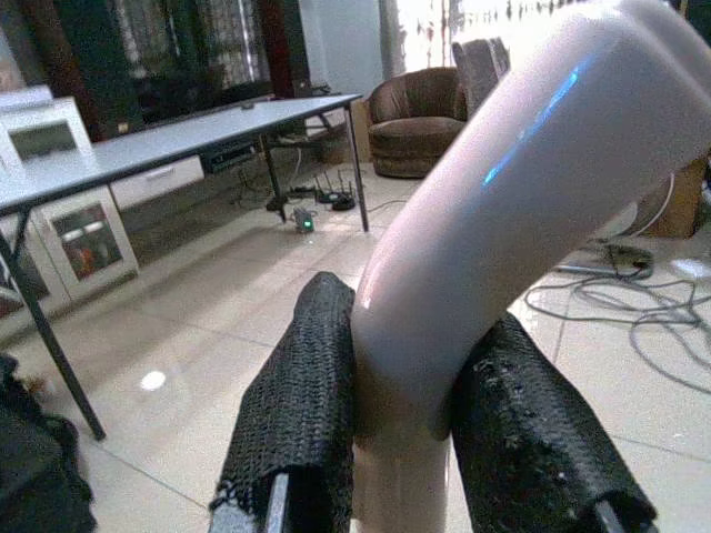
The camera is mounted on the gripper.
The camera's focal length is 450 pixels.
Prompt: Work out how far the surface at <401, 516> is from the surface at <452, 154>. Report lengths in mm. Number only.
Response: 71

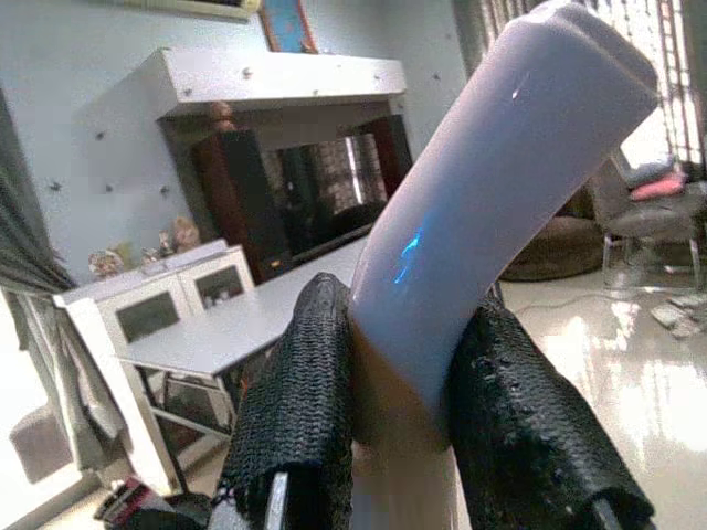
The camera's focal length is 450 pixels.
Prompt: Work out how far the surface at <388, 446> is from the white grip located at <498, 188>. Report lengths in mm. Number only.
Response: 49

